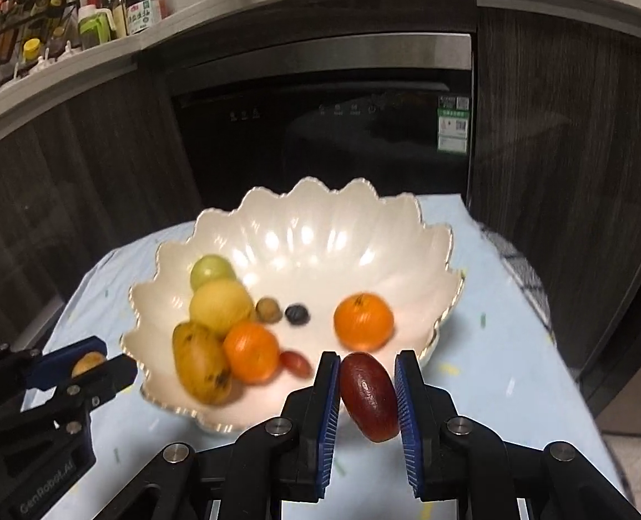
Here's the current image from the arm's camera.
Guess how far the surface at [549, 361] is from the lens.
Looks like 216 millimeters.
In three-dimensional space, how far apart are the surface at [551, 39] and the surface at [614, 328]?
They're about 524 millimeters apart.
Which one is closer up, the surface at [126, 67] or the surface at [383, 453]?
Closer: the surface at [383, 453]
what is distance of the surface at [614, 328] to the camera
Depth: 463 millimeters.
